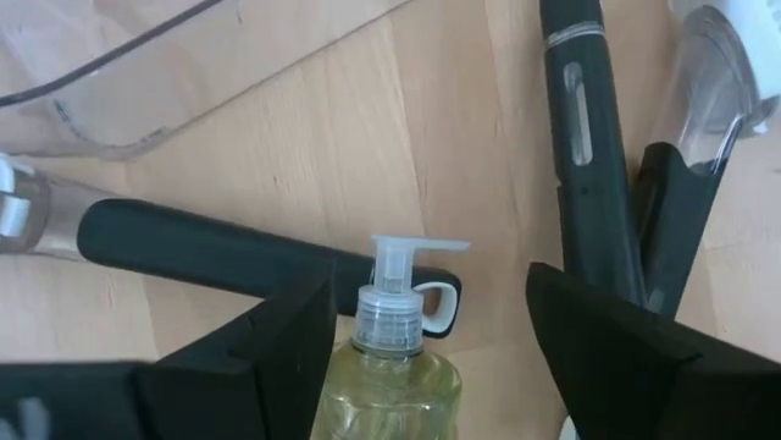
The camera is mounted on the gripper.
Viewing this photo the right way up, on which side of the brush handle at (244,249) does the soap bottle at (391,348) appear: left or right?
right

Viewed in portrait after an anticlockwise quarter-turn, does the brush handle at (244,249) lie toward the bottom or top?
bottom

